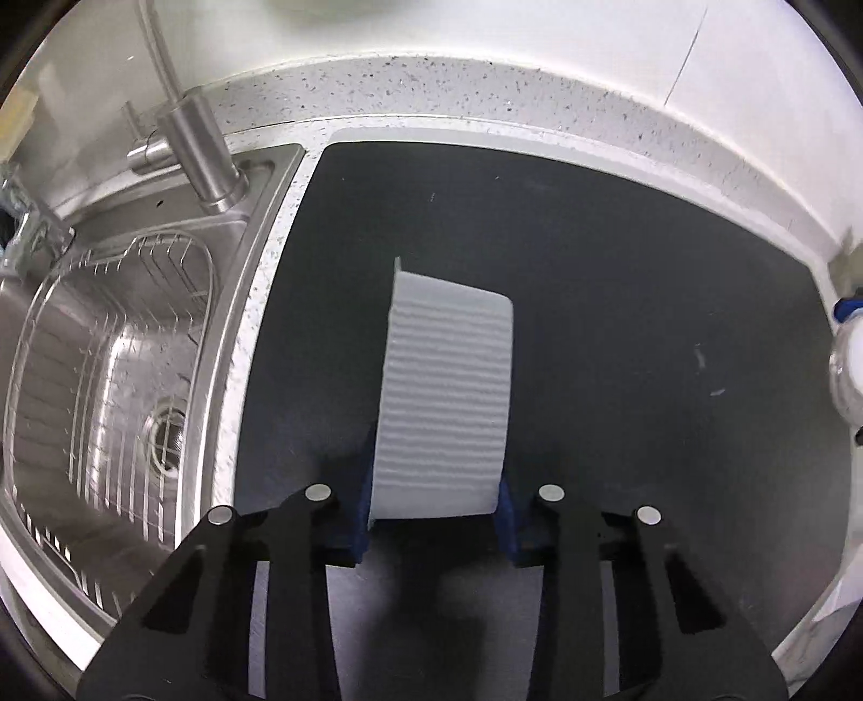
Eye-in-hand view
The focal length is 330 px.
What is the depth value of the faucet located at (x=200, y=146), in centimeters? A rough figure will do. Approximately 14 cm.
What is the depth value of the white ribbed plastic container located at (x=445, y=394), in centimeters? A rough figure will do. Approximately 9 cm.
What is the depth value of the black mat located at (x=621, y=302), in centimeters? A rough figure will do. Approximately 17 cm.
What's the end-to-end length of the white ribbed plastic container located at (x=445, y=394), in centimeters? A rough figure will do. Approximately 7 cm.
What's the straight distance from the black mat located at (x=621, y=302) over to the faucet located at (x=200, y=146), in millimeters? Approximately 273 mm.
